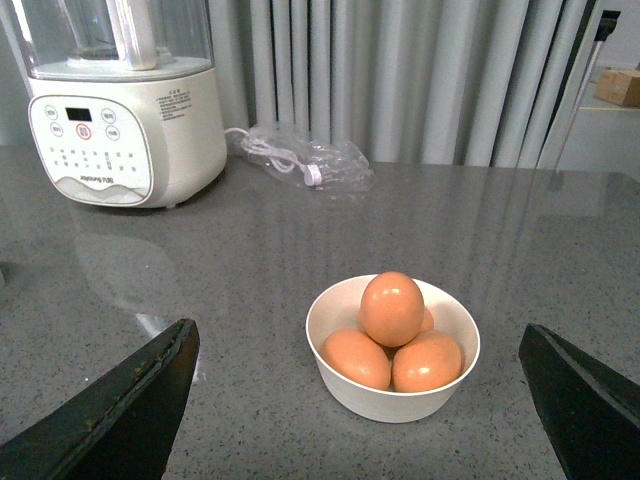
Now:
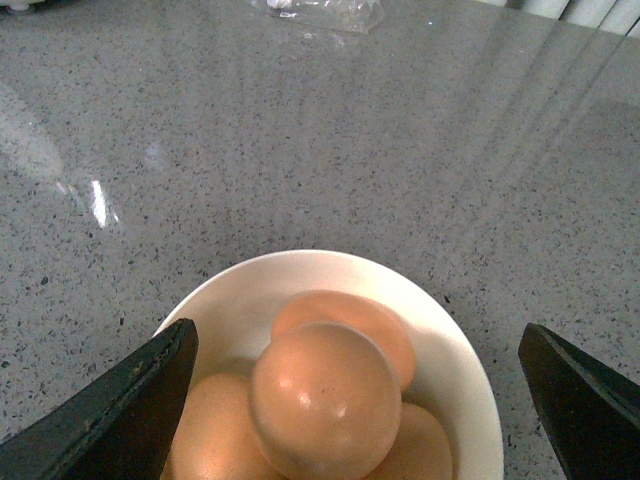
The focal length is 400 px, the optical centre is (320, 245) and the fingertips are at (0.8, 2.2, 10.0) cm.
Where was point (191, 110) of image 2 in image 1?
[279, 241]
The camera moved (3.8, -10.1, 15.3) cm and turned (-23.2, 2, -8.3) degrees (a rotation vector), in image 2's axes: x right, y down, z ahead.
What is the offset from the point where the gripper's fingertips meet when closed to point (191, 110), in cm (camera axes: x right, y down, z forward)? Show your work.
In image 1: (279, 241)
Lens distortion: small
Corrected for the turn = (279, 241) rotated by (23.2, -2, 8.3) degrees = (274, 61)
Disparity in x = 274 - 191 = 83 px
Pixels from centre = 274 - 320 = -46 px
Depth = (focal length × move right - pixels from centre × move ahead) / disparity = (400 × 3.8 - (-46) × 15.3) / 83 = (1520 - (-703.8)) / 83 = 2223.8 / 83 = 26.8 cm
Right of the camera = (x - centre x) × depth / focal length = (191 - 320) × 26.8 / 400 = -8.6 cm
Down from the camera = (y - centre y) × depth / focal length = (110 - 245) × 26.8 / 400 = -9.0 cm
From the fingertips = (right, down, depth) - fingertips = (-8.6, -9.0, 26.8) - (0.8, 2.2, 10.0) = (-9.4, -11.2, 16.8) cm
Between the fingers? no
